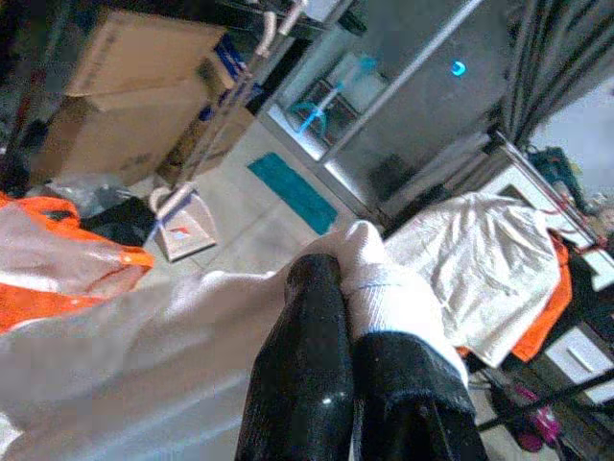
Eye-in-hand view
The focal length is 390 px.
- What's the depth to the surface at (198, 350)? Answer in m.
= 0.119
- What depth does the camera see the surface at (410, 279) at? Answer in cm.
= 8.0
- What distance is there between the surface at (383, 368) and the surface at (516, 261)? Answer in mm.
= 1181
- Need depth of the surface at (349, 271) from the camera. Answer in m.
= 0.089
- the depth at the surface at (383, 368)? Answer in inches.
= 2.4
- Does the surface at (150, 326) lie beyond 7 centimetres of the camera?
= Yes
